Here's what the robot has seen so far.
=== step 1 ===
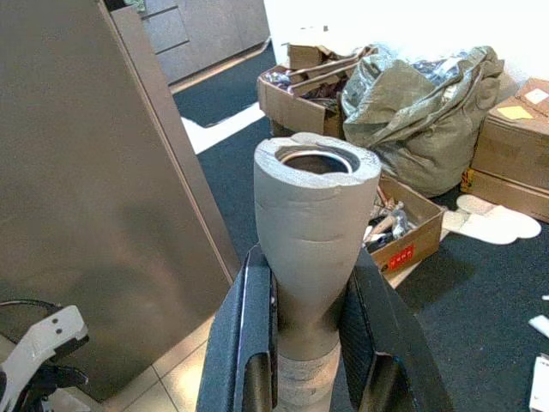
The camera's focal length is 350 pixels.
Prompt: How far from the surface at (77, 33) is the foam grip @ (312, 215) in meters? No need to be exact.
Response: 0.69 metres

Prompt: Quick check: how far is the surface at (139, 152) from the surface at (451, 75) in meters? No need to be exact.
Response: 1.00 metres

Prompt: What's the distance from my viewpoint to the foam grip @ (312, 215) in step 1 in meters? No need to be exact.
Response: 0.07 metres

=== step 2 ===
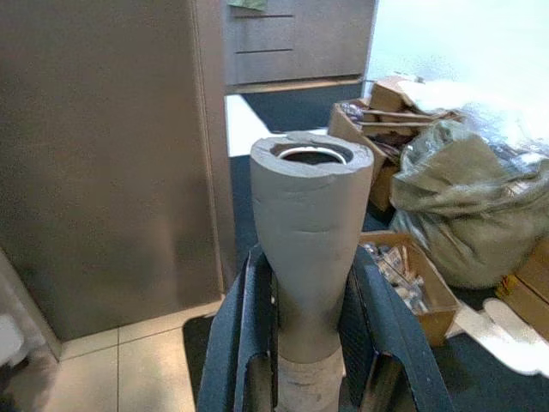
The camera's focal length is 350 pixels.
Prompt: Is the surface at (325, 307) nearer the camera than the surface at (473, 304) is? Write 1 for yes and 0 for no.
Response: 1

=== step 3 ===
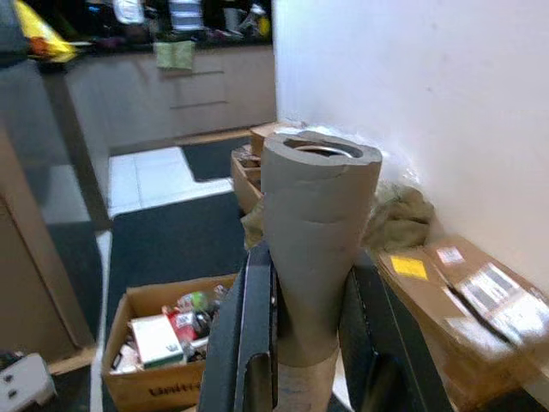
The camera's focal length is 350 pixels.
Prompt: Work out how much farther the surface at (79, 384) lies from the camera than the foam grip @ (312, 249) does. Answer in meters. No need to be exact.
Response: 0.97 metres

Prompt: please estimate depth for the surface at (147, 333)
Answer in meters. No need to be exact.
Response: 1.02 metres

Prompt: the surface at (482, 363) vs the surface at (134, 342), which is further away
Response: the surface at (134, 342)

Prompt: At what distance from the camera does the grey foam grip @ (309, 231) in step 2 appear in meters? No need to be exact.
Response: 0.07 metres

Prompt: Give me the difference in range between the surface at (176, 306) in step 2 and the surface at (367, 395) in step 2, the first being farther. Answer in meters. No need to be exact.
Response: 1.00 metres

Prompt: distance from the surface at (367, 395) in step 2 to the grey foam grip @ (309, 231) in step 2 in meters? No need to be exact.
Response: 0.04 metres

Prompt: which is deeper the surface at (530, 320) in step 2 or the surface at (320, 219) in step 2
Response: the surface at (530, 320) in step 2

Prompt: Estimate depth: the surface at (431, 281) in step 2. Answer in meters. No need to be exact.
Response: 1.04 metres

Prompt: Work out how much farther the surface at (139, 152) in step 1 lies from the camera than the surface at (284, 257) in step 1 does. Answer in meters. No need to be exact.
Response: 0.67 metres

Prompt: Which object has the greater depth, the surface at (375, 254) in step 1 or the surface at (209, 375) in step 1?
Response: the surface at (375, 254) in step 1

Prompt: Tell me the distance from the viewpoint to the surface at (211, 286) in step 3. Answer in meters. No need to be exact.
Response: 1.14 metres

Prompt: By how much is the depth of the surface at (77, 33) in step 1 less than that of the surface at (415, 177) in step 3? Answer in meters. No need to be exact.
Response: 0.60 metres

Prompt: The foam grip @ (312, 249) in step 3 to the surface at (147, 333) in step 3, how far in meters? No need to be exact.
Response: 1.09 metres

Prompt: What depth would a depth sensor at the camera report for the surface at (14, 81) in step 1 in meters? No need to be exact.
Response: 0.56 metres

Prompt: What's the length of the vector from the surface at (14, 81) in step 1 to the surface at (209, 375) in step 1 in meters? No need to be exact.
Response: 0.68 metres

